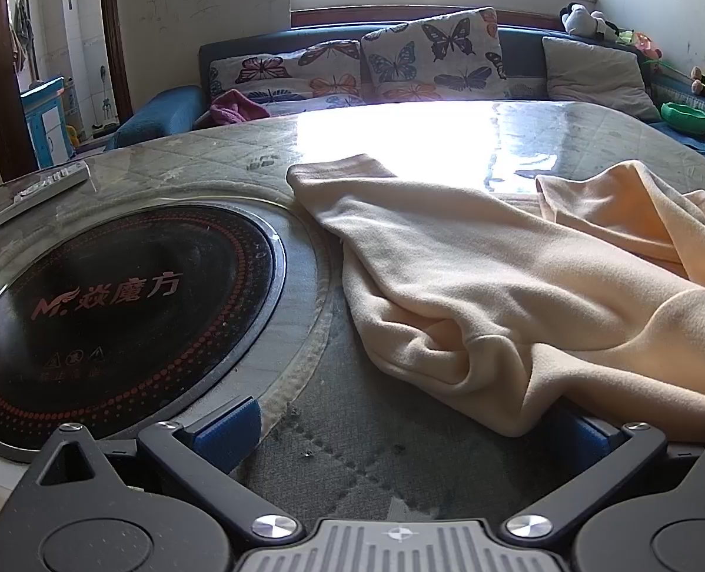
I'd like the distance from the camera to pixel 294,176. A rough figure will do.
Approx. 302 mm.
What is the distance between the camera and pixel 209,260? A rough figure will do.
Approx. 263 mm.
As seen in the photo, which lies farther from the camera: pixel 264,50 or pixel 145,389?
Pixel 264,50.
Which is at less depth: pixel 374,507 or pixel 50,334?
Pixel 374,507.
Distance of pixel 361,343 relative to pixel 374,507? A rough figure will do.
Approx. 76 mm.
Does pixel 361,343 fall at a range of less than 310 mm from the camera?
Yes.
